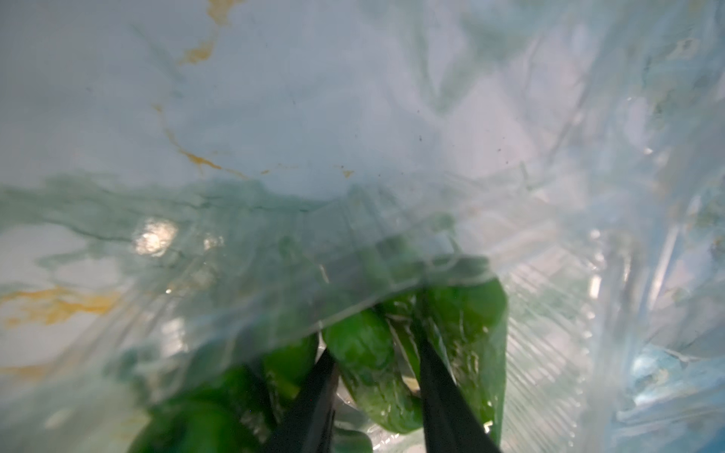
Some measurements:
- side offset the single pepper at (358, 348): 0.5cm to the left
